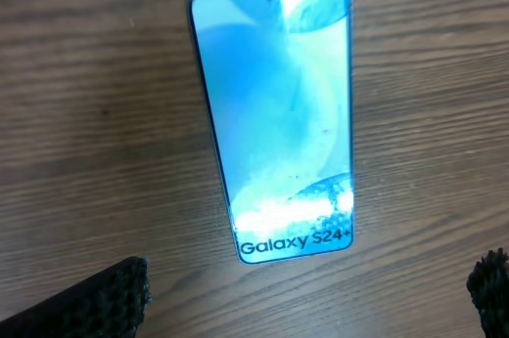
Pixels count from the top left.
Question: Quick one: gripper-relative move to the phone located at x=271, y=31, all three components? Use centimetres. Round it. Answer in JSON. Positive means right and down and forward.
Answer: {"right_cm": -1, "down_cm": -6, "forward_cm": 9}

